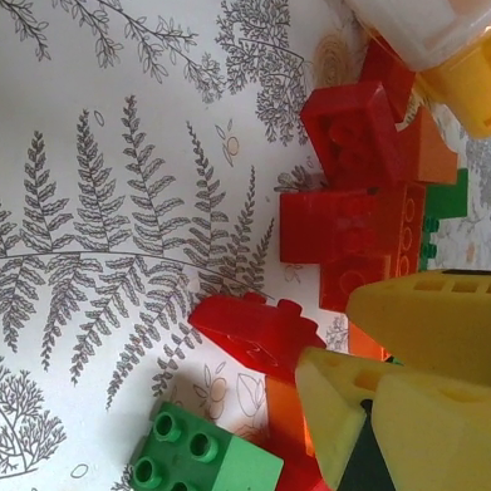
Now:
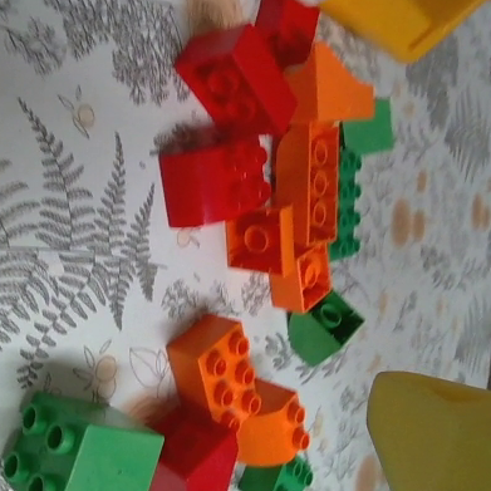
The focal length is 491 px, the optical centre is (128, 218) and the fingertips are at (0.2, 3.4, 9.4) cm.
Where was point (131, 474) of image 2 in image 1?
out of view
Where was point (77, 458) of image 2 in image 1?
[221, 468]
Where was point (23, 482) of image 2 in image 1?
[155, 489]
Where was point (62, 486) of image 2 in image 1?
out of view
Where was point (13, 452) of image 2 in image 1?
[145, 458]
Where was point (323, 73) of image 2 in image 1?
[425, 136]
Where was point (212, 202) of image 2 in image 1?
[323, 243]
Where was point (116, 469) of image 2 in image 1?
[247, 484]
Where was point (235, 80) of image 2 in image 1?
[357, 133]
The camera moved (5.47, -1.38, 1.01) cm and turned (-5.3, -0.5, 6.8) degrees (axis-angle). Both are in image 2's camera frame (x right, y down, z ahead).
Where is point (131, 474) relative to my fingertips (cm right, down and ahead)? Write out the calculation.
Same point in image 1: out of view, so can't triangulate
Depth ≈ 16.4 cm
Right of the camera = (x − centre x) × depth / focal length = (131 − 128) × 16.4 / 491 = 0.1 cm
Down from the camera = (y − centre y) × depth / focal length = (474 − 218) × 16.4 / 491 = 8.6 cm
From the fingertips = (right, down, depth) − fingertips = (0.1, 8.6, 16.4) − (0.2, 3.4, 9.4) = (-0.1, 5.2, 7.0) cm
Would closing now pinch that exact spot? no
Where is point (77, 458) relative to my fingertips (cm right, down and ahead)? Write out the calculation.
Same point in image 1: (221, 468)
Lens distortion: small
With the camera's turn undone = (221, 468) rotated by (5.3, 0.5, -6.8) degrees = (247, 401)
Shift in x = 247 − 77 = 170 px
Pixels from centre = 247 − 128 = 119 px
Depth = (focal length × move right − pixels from centre × move ahead) / shift = (491 × 5.47 − 119 × 1.01) / 170 = (2685.77 − 120.19) / 170 = 2565.58 / 170 = 15.1 cm
Right of the camera = (x − centre x) × depth / focal length = (77 − 128) × 15.1 / 491 = -1.6 cm
Down from the camera = (y − centre y) × depth / focal length = (458 − 218) × 15.1 / 491 = 7.4 cm
From the fingertips = (right, down, depth) − fingertips = (-1.6, 7.4, 15.1) − (0.2, 3.4, 9.4) = (-1.8, 4.0, 5.7) cm
Would closing now pinch that exact spot? no
